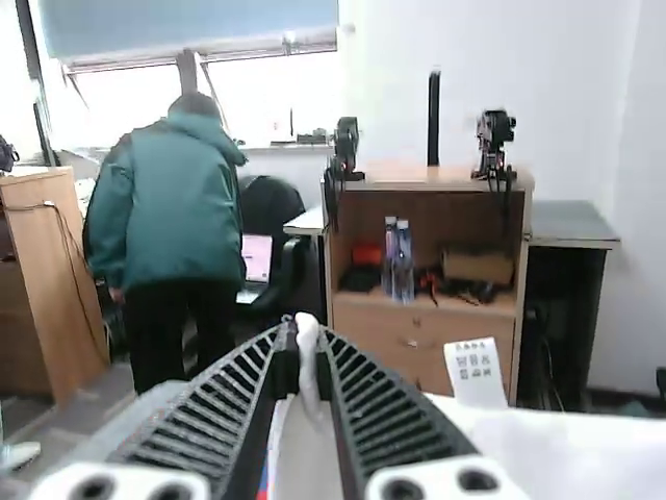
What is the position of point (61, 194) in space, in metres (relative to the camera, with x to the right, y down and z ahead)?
(-1.032, -0.201, 1.890)

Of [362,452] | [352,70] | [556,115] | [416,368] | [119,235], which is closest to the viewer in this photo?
[362,452]

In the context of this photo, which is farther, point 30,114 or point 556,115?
point 30,114

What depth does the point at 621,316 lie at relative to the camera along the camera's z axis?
66.25 inches

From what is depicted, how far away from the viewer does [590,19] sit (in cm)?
162.0

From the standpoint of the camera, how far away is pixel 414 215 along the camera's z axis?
5.147ft

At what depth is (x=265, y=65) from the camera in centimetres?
226.0

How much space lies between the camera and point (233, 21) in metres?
2.230

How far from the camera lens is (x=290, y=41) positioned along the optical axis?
7.179ft

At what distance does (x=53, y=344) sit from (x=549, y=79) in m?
2.139

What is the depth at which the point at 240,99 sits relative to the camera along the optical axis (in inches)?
92.67

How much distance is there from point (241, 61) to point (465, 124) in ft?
3.682

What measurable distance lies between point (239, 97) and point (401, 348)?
1.526 metres

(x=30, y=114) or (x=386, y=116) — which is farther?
(x=30, y=114)

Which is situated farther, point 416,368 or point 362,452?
point 416,368

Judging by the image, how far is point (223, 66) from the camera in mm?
2330

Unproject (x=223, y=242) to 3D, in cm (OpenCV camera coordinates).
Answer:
(-27.5, -0.8, 131.6)

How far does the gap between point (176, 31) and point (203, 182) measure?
143.5 cm

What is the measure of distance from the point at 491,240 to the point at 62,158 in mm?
2354

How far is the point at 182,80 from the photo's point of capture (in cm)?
240.5

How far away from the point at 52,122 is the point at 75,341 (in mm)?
1380

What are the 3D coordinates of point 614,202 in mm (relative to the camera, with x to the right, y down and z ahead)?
(1004, -146, 1636)

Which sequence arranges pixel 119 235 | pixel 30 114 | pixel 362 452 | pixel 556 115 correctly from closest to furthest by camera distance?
pixel 362 452, pixel 119 235, pixel 556 115, pixel 30 114
